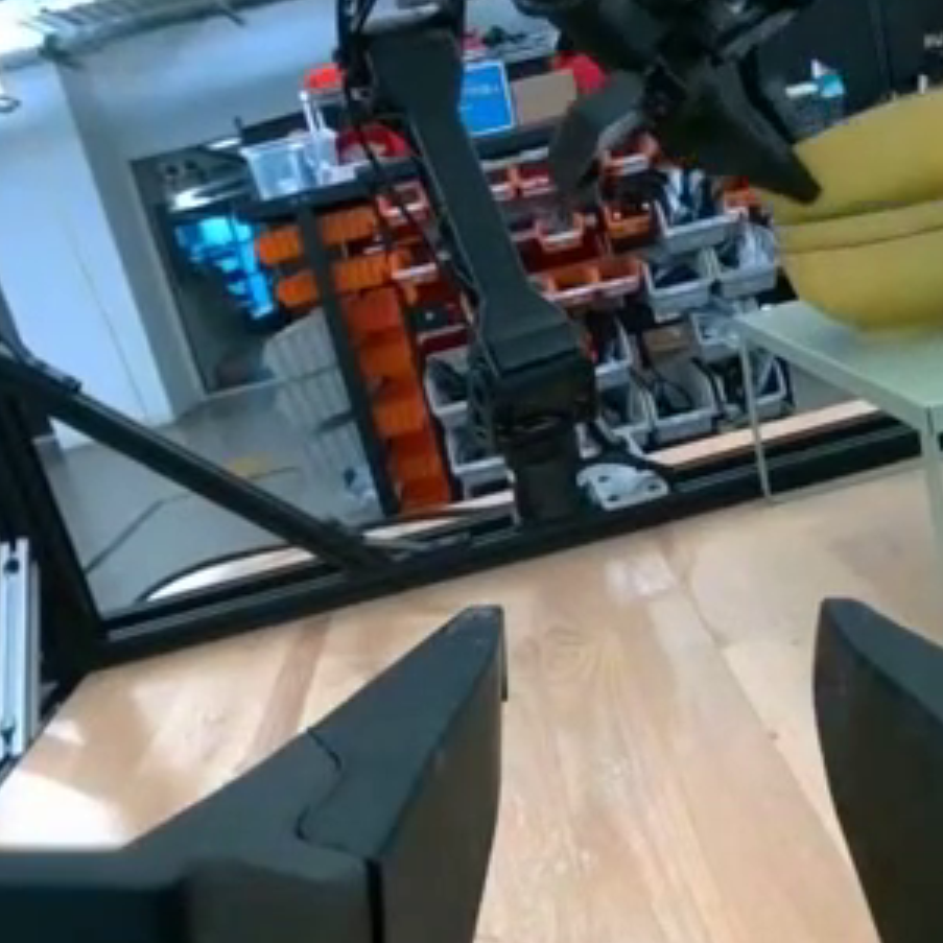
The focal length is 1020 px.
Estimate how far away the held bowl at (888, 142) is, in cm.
46.3
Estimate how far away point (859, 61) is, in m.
4.331
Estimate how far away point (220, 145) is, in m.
4.898
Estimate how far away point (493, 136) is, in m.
2.200
